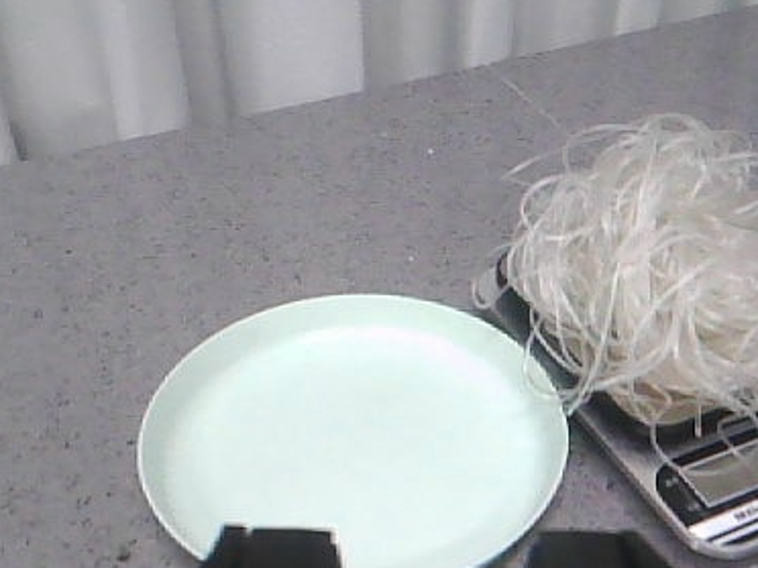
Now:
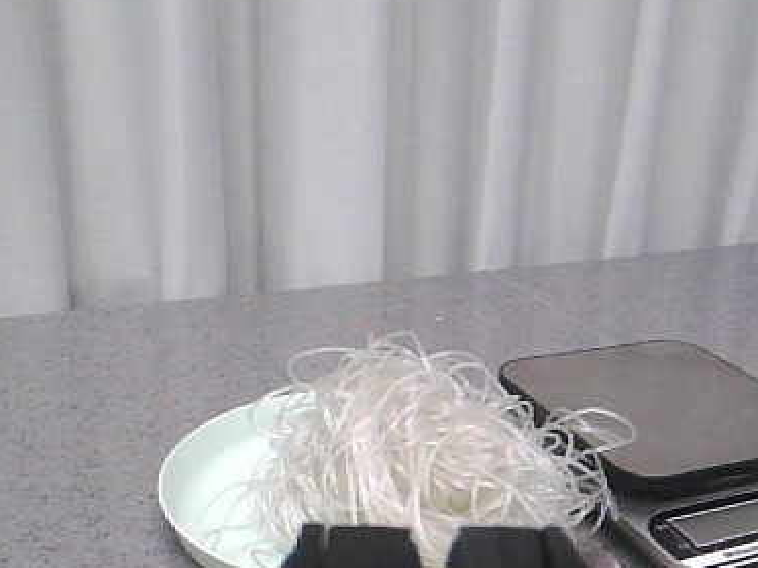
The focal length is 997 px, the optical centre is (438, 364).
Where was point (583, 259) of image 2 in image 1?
[590, 39]
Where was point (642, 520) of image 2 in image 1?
[650, 472]
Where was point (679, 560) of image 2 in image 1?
[687, 528]
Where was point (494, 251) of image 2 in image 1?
[490, 40]
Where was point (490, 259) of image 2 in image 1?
[485, 51]
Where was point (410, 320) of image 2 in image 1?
[397, 154]
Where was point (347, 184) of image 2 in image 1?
out of view
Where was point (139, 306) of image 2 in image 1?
[95, 149]
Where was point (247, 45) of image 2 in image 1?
out of view
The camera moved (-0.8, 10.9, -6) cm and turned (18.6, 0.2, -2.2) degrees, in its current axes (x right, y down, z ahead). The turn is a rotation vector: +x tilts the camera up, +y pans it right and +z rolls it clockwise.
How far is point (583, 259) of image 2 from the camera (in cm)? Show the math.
In image 1: (590, 39)
Lens distortion: small
Without the rotation = (590, 39) rotated by (-18.6, -0.2, 2.2) degrees = (585, 379)
Parallax in y = 379 - 259 = 120 px
Pixels from centre = 379 - 364 = 15 px
Depth = (focal length * move down - pixels from centre * move ahead) / parallax = (997 * 10.9 - 15 * (-6)) / 120 = (10867.3 - (-90)) / 120 = 10957.3 / 120 = 91.3 cm
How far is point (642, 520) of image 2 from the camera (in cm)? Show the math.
In image 1: (650, 472)
Lens distortion: small
Without the rotation = (650, 472) rotated by (-18.6, -0.2, 2.2) degrees = (655, 833)
Parallax in y = 833 - 520 = 313 px
Pixels from centre = 833 - 364 = 469 px
Depth = (focal length * move down - pixels from centre * move ahead) / parallax = (997 * 10.9 - 469 * (-6)) / 313 = (10867.3 - (-2814)) / 313 = 13681.3 / 313 = 43.7 cm
